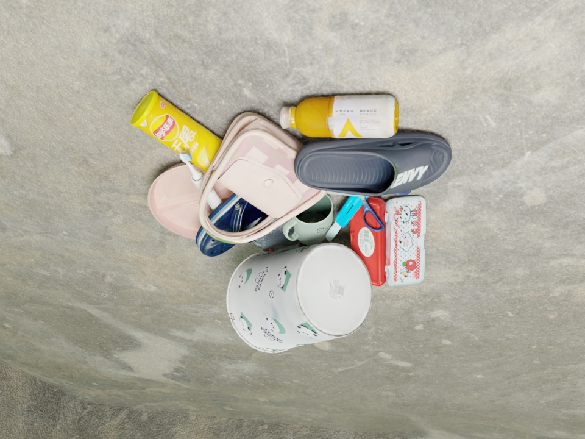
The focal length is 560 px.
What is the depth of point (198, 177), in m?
1.044
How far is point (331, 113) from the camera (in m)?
0.869
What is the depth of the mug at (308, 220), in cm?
115.3
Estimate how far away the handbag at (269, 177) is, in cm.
100.2
